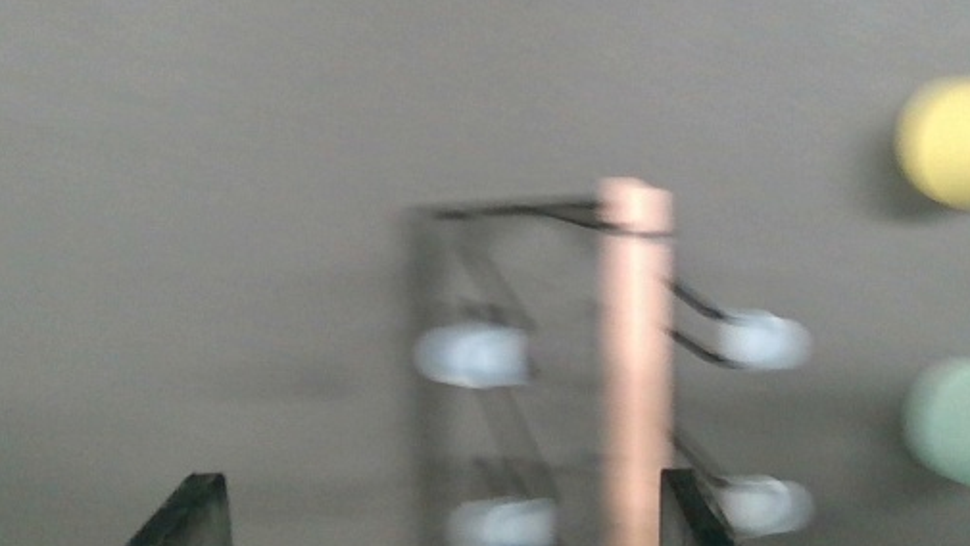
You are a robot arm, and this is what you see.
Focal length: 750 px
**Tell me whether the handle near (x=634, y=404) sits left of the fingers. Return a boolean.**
False

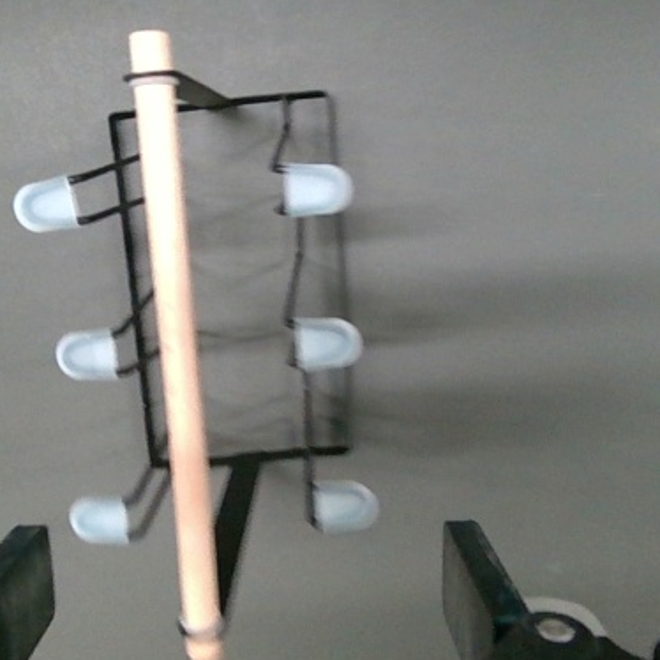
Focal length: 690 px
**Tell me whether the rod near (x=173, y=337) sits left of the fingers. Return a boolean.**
True

